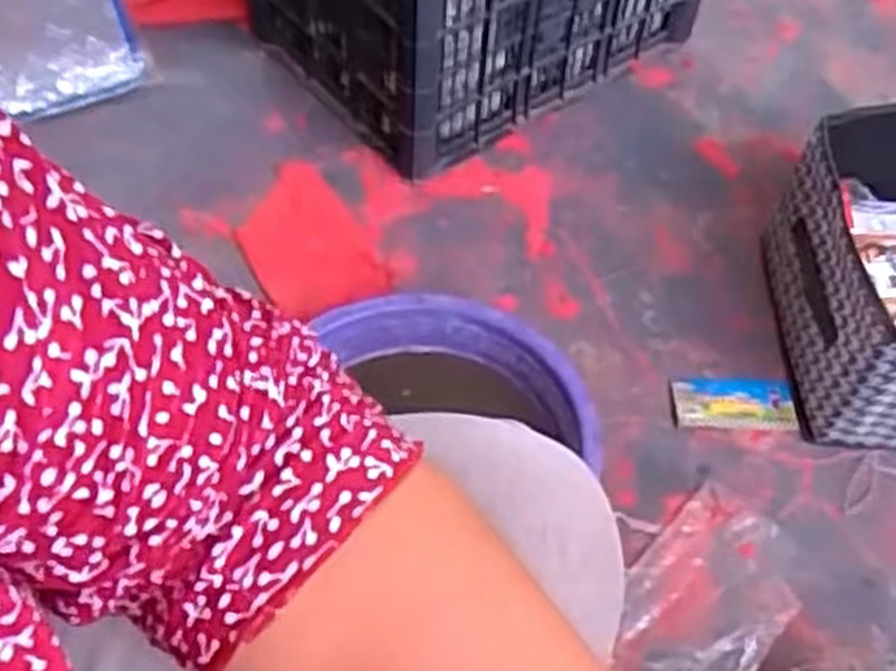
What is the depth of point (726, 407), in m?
0.994
